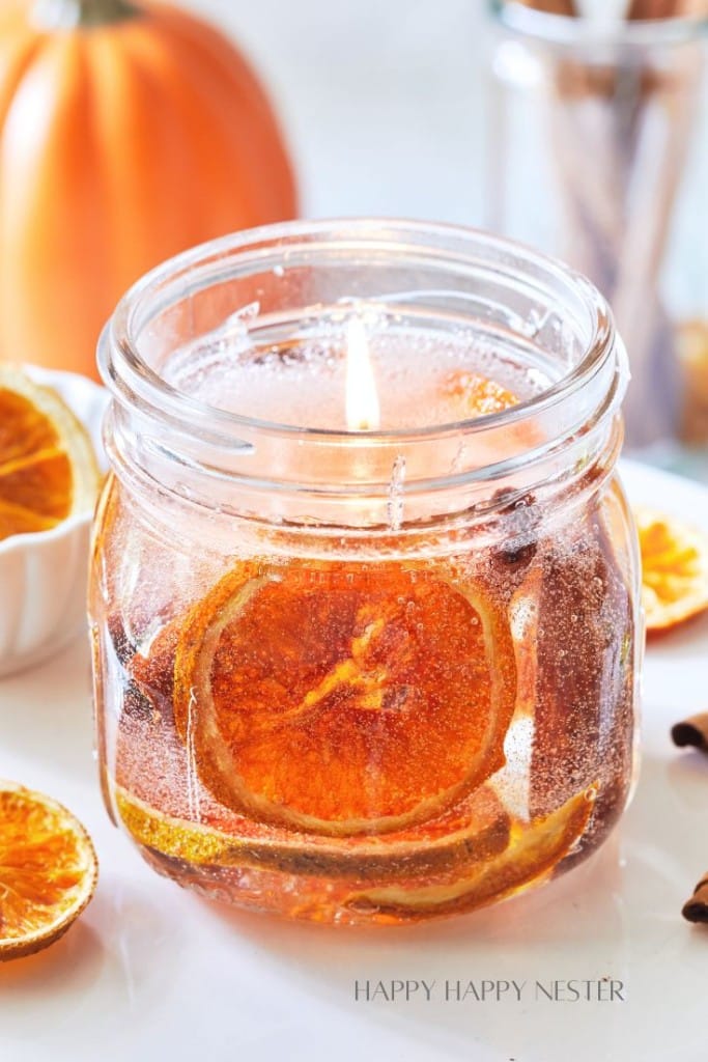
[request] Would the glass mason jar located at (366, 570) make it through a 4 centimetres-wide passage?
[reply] no
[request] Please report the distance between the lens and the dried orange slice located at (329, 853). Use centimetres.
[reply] roughly 38.0 centimetres
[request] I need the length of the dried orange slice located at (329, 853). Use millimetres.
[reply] roughly 57 millimetres
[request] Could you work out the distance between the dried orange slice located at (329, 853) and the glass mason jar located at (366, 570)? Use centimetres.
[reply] roughly 4.5 centimetres
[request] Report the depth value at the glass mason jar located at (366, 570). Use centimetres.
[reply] roughly 36.9 centimetres
